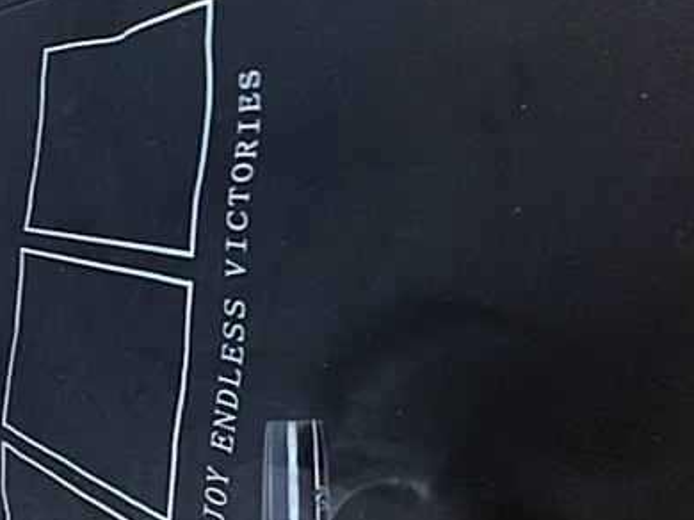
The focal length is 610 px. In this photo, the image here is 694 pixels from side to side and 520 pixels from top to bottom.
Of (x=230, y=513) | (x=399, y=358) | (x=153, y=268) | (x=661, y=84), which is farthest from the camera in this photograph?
(x=153, y=268)

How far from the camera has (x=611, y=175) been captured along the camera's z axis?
99 millimetres

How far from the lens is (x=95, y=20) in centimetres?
18.7

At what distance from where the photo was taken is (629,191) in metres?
0.097

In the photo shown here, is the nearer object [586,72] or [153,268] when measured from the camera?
[586,72]

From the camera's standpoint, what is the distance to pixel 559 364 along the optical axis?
103 mm

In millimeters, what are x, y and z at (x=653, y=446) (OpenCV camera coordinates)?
(53, 32, 92)

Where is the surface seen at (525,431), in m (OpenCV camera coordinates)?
(0.033, 0.031, 0.105)

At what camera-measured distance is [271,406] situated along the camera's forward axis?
139 mm

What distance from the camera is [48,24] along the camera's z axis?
0.204 m

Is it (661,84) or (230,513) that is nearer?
(661,84)

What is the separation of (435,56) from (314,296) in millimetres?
58

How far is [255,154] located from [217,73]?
2.7 cm

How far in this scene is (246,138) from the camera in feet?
0.479

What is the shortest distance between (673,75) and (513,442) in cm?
7.2

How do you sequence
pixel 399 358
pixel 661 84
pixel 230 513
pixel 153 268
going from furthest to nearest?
1. pixel 153 268
2. pixel 230 513
3. pixel 399 358
4. pixel 661 84

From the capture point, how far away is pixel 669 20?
9.3 cm

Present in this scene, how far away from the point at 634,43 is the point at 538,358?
0.059m

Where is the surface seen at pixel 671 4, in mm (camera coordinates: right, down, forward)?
(60, -45, 92)

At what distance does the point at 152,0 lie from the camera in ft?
0.558

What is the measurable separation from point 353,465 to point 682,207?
0.082m

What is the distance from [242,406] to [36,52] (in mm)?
165

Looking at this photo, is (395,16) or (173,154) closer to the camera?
(395,16)
